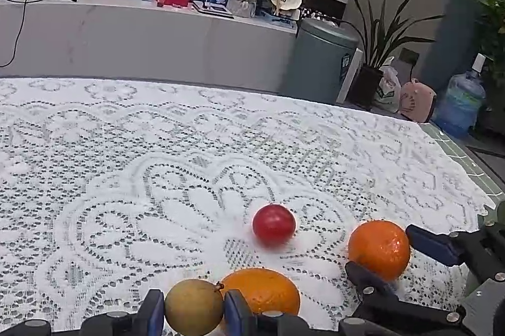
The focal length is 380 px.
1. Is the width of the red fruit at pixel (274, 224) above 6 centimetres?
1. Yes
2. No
2.
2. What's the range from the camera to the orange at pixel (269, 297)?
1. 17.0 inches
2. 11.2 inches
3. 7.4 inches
3.
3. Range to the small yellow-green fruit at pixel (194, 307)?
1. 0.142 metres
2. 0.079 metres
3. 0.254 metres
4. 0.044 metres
1.
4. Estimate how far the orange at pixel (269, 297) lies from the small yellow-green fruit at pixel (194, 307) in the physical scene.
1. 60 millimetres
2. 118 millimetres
1.
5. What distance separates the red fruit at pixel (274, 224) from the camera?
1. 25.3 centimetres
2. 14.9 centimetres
1.
